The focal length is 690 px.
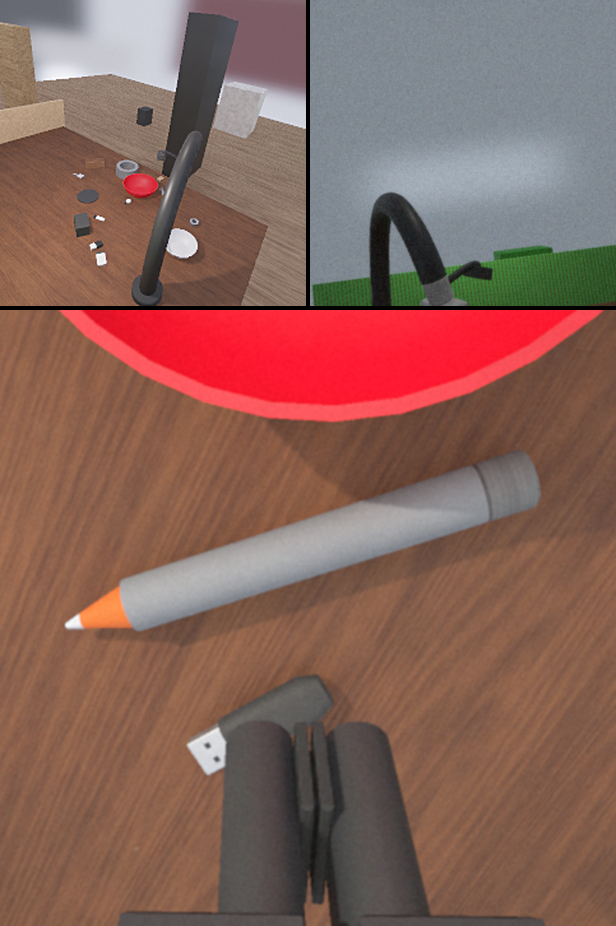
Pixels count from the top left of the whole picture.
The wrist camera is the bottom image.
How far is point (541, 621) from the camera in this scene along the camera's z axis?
208 millimetres

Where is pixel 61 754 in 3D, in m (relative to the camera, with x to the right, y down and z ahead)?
(-0.080, 0.044, 0.219)

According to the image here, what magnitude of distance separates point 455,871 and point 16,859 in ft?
0.48

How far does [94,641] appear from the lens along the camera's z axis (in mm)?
209

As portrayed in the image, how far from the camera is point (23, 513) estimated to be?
19.8cm

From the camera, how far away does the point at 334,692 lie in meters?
0.21

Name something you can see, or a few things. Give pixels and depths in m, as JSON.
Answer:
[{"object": "marker", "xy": [319, 544], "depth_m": 0.185}, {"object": "plug", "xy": [268, 705], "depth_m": 0.205}]

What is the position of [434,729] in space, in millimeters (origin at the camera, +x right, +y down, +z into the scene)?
(38, 34, 218)

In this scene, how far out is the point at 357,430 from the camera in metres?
0.19

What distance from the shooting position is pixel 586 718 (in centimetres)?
21.7

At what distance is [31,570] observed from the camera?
0.664 feet

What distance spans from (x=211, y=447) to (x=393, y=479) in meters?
0.05

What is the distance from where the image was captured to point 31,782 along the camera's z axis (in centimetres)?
22.2
